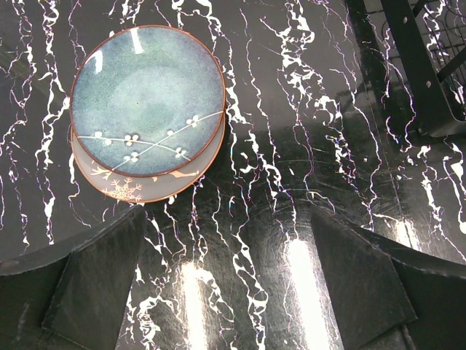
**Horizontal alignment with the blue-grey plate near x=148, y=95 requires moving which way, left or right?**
Left.

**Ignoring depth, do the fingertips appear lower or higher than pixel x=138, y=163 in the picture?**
Lower.

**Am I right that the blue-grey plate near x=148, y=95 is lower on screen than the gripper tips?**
No.

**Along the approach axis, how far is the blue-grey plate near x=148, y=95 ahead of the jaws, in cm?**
~26.2 centimetres.

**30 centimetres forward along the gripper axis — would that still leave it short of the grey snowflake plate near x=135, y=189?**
No.

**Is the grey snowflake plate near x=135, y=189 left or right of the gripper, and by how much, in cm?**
Left by 12.8 centimetres.

